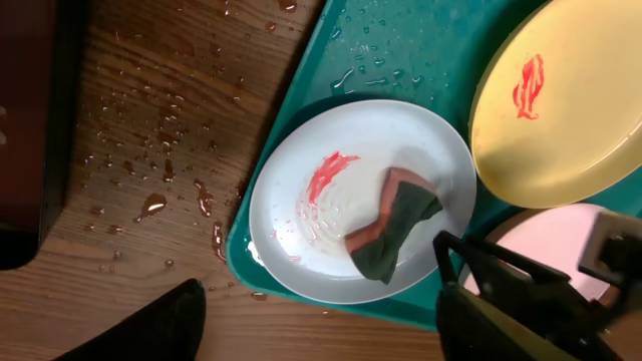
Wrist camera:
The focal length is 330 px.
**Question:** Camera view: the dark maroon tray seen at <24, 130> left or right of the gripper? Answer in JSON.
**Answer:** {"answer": "left"}

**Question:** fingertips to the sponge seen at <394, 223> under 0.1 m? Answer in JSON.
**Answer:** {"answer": false}

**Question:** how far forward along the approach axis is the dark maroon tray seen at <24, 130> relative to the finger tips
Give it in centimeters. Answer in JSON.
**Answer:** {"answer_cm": 12.9}

